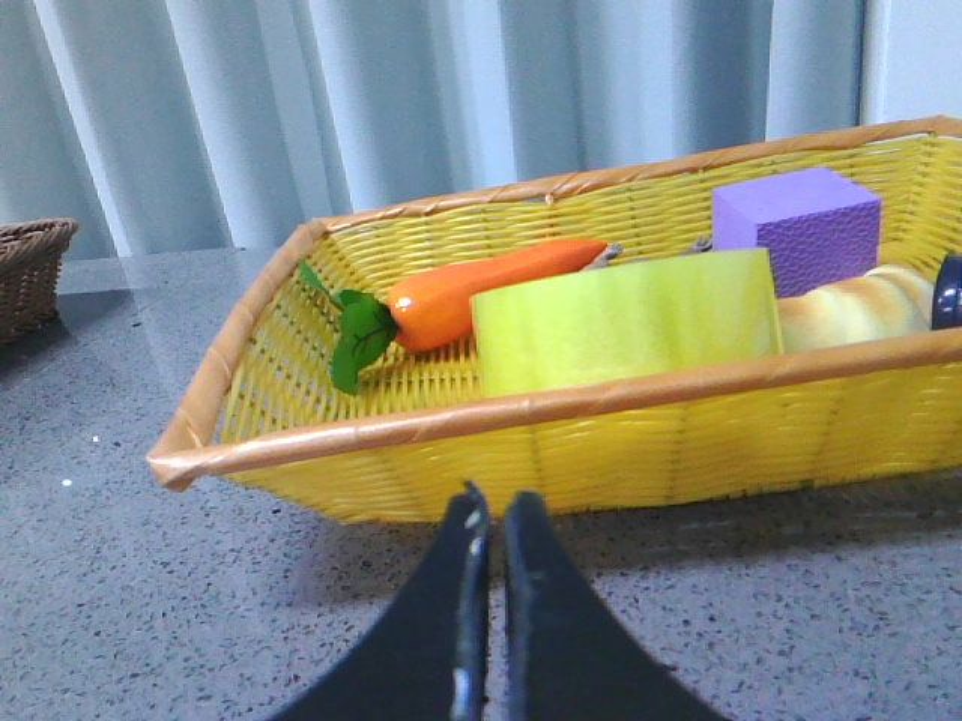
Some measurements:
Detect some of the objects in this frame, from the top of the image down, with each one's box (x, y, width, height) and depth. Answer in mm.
yellow basket: [149, 117, 813, 404], 278 mm
purple block: [712, 168, 169, 129], 344 mm
brown wicker basket: [0, 218, 78, 124], 525 mm
orange toy carrot: [301, 239, 315, 155], 380 mm
yellow-green block: [473, 248, 309, 149], 222 mm
beige ridged object: [777, 264, 156, 89], 293 mm

